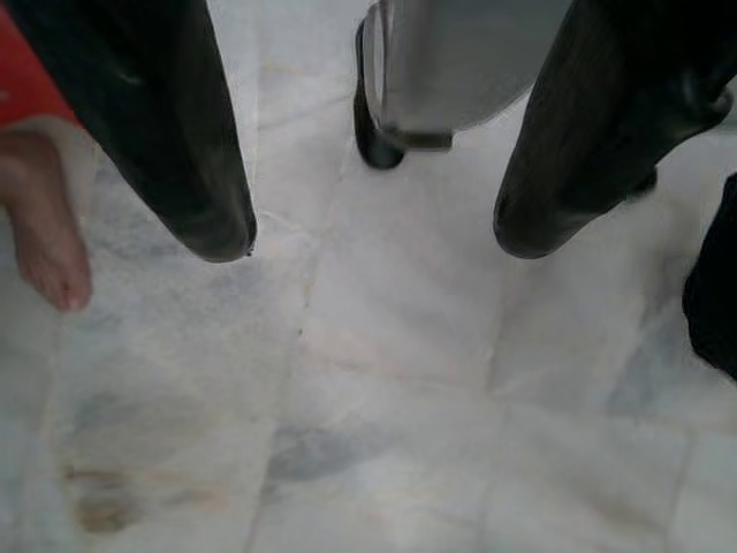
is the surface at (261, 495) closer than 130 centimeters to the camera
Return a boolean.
True

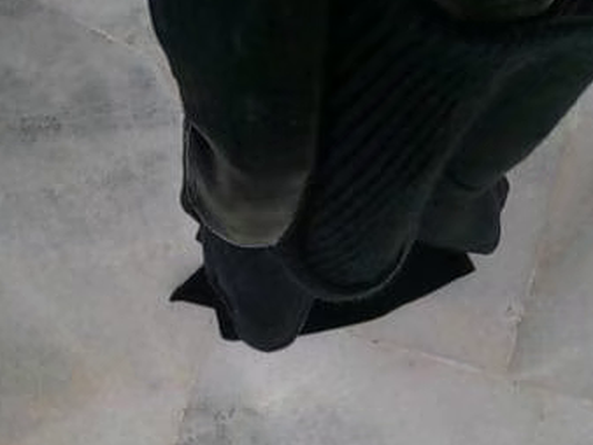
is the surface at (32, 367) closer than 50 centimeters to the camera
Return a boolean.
False

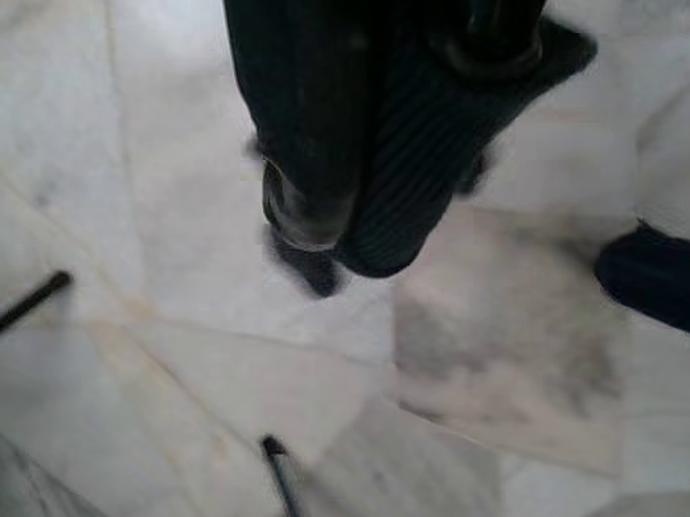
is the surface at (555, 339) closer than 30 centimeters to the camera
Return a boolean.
False

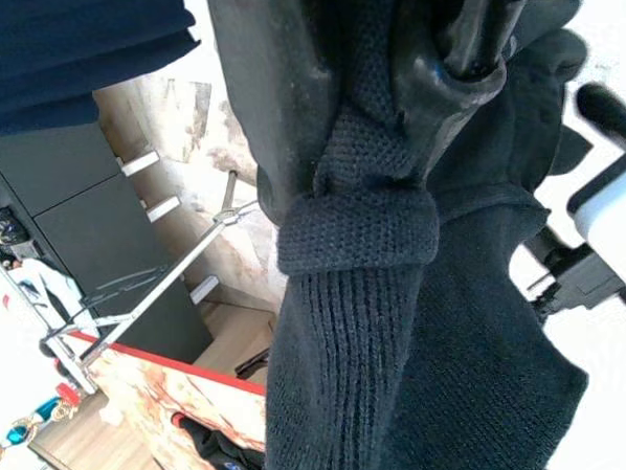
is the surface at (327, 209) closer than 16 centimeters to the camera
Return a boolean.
True

